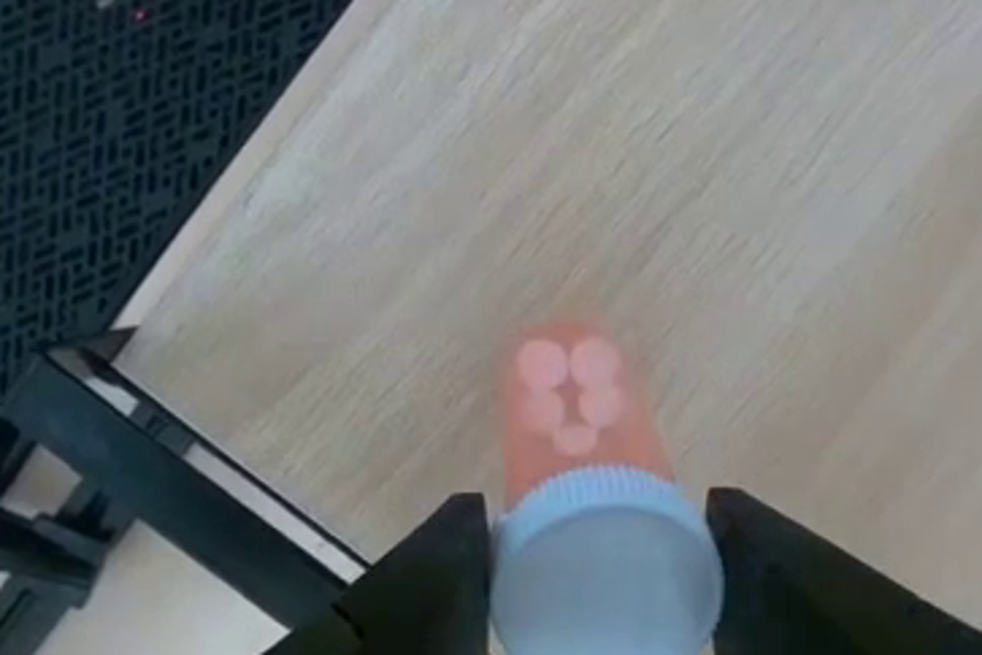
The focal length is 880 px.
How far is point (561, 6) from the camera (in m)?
0.148
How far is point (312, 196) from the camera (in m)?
0.152
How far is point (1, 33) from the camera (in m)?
0.549
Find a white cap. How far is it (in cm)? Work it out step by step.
Location: (607, 588)
Endpoints: (496, 580), (720, 580)
Size in the image = 720 − 496 = 224 px
Actual size ≈ 2.4 cm
Depth = focal length × actual size ÷ size in the image = 880 × 2.4 ÷ 224 = 9.4 cm
